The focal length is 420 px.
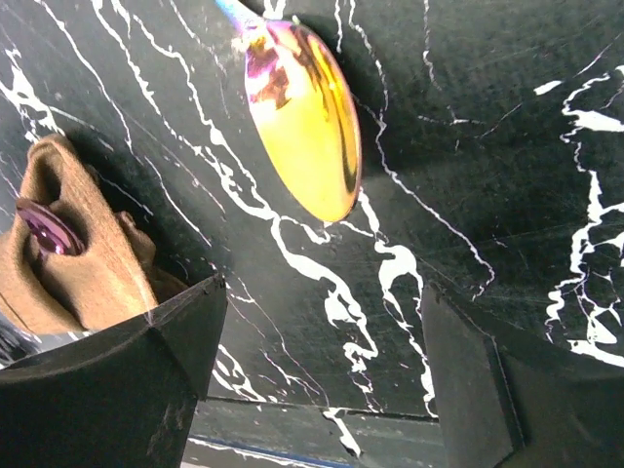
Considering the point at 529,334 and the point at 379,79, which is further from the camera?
the point at 379,79

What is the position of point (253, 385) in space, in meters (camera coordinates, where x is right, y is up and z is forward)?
(-0.041, -0.108, 0.302)

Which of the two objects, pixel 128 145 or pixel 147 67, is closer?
pixel 147 67

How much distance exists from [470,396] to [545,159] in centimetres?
7.2

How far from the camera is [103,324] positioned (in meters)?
0.312

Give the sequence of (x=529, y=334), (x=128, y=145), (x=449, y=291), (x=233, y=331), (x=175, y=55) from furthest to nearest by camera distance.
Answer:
(x=233, y=331)
(x=128, y=145)
(x=175, y=55)
(x=449, y=291)
(x=529, y=334)

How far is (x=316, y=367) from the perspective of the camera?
24.7 cm

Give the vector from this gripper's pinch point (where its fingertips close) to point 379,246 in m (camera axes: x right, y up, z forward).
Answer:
(0.024, 0.014, 0.021)

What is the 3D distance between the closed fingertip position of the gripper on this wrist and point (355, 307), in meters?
0.056

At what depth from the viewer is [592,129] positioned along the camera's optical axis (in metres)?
0.109

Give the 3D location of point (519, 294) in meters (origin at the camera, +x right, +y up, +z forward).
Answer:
(0.077, -0.023, 0.151)

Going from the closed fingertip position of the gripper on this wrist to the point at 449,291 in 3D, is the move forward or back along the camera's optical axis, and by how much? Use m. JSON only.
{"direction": "back", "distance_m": 0.021}

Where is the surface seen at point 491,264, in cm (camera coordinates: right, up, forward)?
(6.6, -1.1, 14.9)

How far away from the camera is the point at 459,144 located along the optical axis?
0.130 meters

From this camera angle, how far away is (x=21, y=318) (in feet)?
1.241

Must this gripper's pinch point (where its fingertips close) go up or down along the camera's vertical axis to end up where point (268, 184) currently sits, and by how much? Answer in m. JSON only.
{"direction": "up", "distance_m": 0.040}

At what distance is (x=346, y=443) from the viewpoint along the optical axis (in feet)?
0.944

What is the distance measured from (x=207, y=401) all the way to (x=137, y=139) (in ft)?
0.811

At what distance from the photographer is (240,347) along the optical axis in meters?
0.278

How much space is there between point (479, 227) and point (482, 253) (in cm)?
1.1

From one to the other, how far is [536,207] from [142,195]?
19.1 centimetres

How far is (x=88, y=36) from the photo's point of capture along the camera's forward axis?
0.599 feet

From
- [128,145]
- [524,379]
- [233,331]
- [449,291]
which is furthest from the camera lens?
[233,331]

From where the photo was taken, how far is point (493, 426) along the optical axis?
0.262 feet

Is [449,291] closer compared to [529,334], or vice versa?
[529,334]

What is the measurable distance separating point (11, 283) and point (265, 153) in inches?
10.32

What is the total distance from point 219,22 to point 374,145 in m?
0.068
